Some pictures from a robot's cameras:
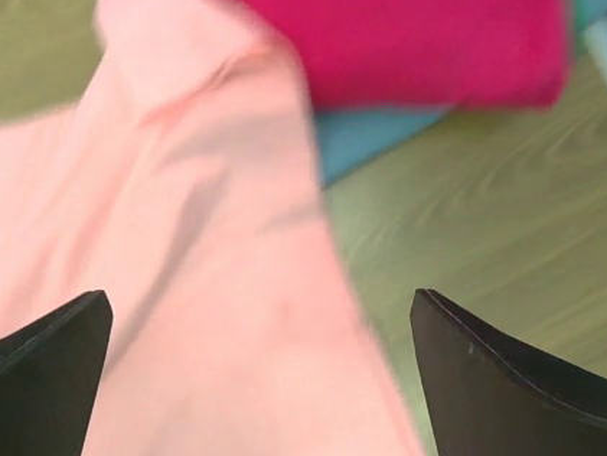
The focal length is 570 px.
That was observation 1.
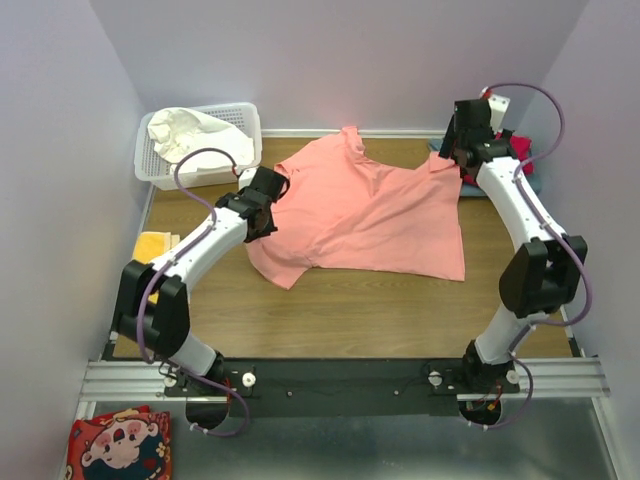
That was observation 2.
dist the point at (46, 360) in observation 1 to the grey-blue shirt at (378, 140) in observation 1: 24.7 cm
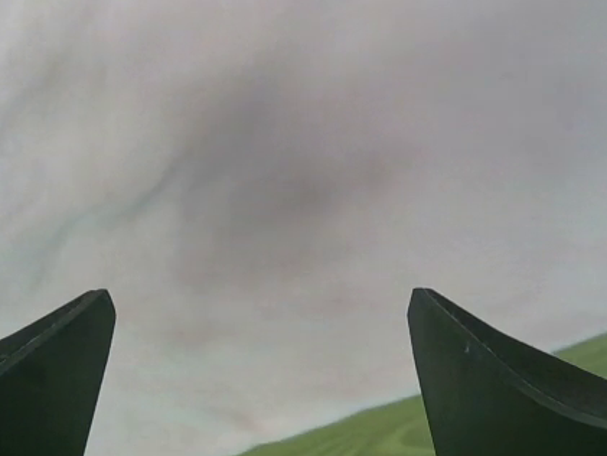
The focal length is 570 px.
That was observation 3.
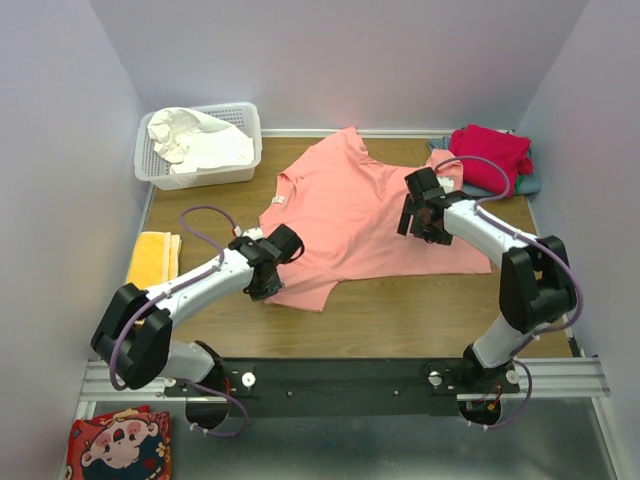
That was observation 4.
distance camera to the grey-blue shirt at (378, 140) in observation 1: 32.6 cm
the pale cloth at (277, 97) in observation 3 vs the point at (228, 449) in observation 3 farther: the point at (228, 449) in observation 3
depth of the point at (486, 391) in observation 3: 9.7 cm
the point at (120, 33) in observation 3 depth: 17.3 cm
